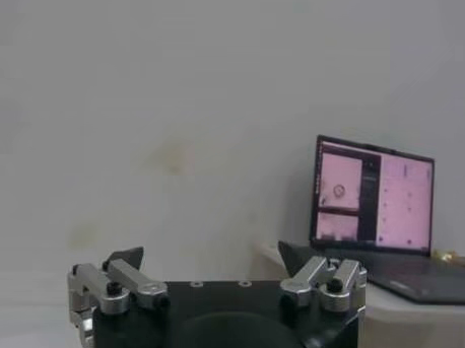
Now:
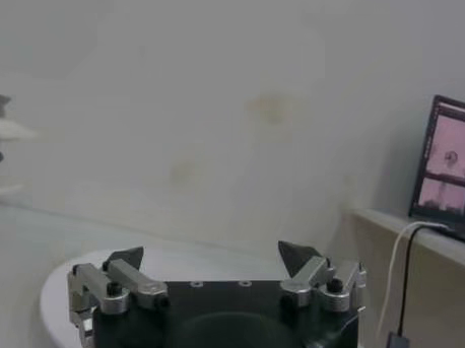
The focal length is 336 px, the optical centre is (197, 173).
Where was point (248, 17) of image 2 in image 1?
[137, 73]
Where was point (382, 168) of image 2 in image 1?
[283, 205]
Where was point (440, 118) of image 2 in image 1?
[324, 155]
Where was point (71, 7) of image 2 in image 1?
out of view
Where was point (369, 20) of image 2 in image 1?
[253, 70]
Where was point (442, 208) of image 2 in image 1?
[337, 238]
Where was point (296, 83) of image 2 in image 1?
[192, 133]
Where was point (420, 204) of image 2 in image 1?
[318, 237]
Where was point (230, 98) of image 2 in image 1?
[128, 153]
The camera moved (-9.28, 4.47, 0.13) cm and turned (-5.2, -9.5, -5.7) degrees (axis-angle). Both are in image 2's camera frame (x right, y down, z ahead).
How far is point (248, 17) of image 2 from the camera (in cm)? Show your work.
Same point in image 1: (137, 73)
Lens distortion: small
With the camera's turn undone = (137, 73) rotated by (5.2, 9.5, 5.7) degrees = (204, 38)
Disparity in x = 204 - 248 = -44 px
Pixels from centre = 204 - 197 = 7 px
Depth = (focal length × move right - pixels from centre × move ahead) / disparity = (336 × (-9.28) - 7 × 0.13) / (-44) = (-3118.08 - 0.91) / (-44) = -3118.99 / (-44) = 70.9 cm
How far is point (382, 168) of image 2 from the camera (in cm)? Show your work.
Same point in image 1: (283, 205)
Lens distortion: small
With the camera's turn undone = (283, 205) rotated by (5.2, 9.5, 5.7) degrees = (342, 187)
Disparity in x = 342 - 382 = -40 px
Pixels from centre = 342 - 197 = 145 px
Depth = (focal length × move right - pixels from centre × move ahead) / disparity = (336 × (-9.28) - 145 × 0.13) / (-40) = (-3118.08 - 18.85) / (-40) = -3136.93 / (-40) = 78.4 cm
